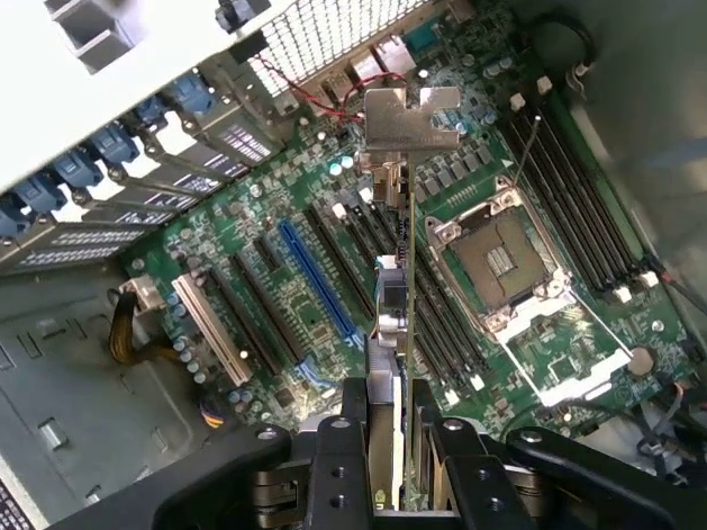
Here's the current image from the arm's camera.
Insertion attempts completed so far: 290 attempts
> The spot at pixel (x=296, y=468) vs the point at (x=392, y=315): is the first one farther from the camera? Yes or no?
No.
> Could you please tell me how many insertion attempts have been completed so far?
290 attempts
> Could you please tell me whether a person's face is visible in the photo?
No, there is no person's face visible in the photo.
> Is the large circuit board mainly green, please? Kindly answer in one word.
Yes
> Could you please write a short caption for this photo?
A black gripper holds a card with a metal bracket above a green motherboard inside an open computer case.
